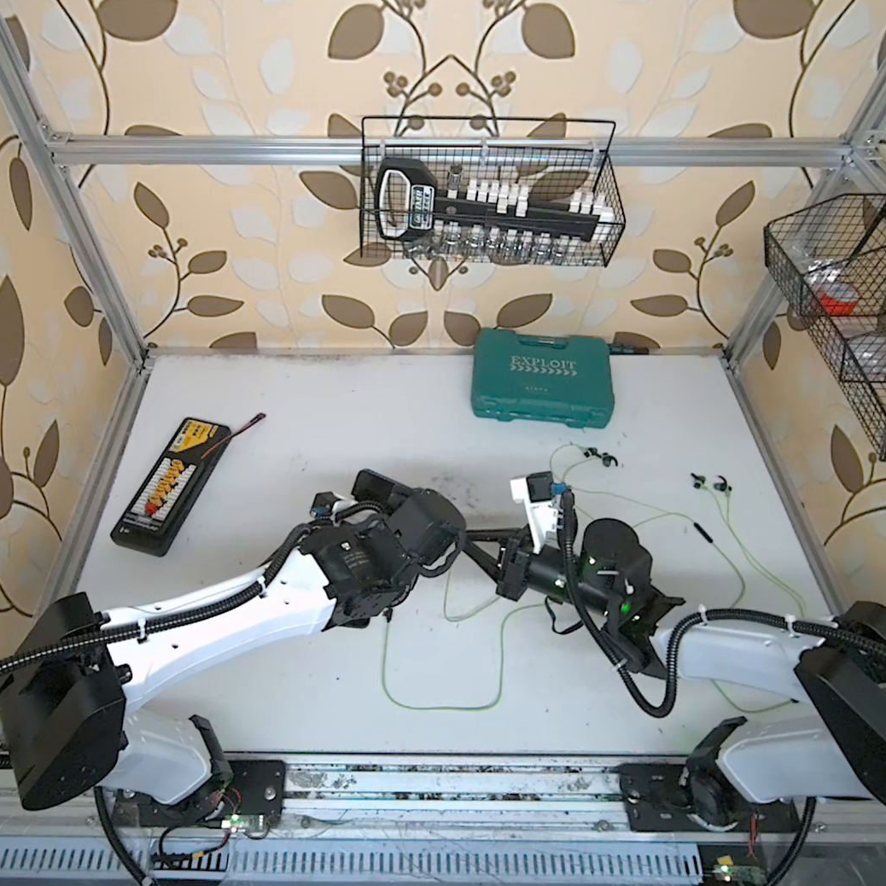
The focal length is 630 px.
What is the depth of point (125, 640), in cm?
44.3
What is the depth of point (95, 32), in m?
0.837
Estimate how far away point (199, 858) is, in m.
0.740
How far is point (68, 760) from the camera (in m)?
0.412
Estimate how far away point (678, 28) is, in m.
0.829
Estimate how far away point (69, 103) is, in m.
0.910
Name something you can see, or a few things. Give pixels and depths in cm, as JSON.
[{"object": "green plastic tool case", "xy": [570, 381], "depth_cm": 112.7}, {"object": "red item in basket", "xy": [839, 299], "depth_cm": 82.2}, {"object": "black yellow battery pack", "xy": [155, 516], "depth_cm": 95.9}, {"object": "black socket holder rail", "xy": [473, 215], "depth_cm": 85.2}, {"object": "aluminium base rail", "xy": [655, 817], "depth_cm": 73.7}]
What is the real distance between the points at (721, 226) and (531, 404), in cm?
43.3
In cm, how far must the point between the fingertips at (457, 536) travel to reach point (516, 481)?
11.6
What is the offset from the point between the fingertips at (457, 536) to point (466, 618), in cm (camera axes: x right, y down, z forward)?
2.2, 13.5, 9.2
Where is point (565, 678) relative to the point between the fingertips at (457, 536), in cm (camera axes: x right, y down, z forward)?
14.9, 19.8, 3.8
